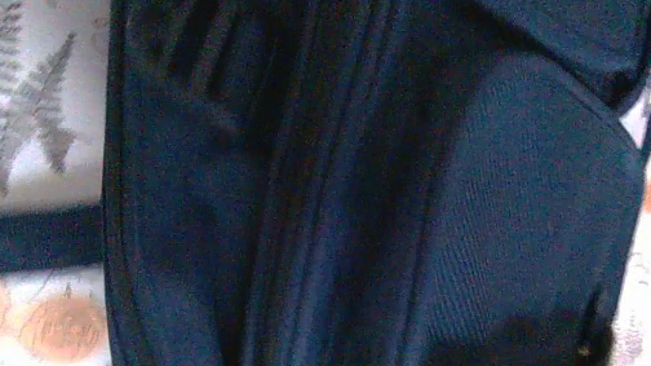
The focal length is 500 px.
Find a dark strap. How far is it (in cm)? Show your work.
Position in the image: (0, 242)
Opposite edges: (8, 215), (14, 271)
Size in pixels = sqrt((14 - 8)^2 + (271 - 215)^2) = 56 px
Physical size ≈ 2.0 cm
Distance = focal length * physical size / size in pixels = 500 * 2.0 / 56 = 17.9 cm
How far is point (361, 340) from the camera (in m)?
0.138
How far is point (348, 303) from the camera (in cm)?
13.9
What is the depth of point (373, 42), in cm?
12.5
